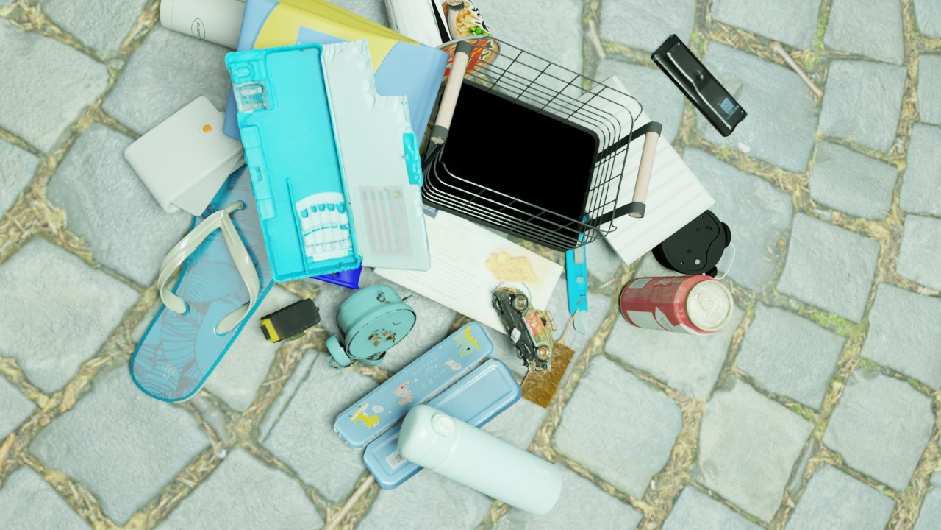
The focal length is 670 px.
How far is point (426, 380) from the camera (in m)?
0.788
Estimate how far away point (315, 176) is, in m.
0.629
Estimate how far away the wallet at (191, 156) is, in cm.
74.9
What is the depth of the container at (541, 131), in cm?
74.8
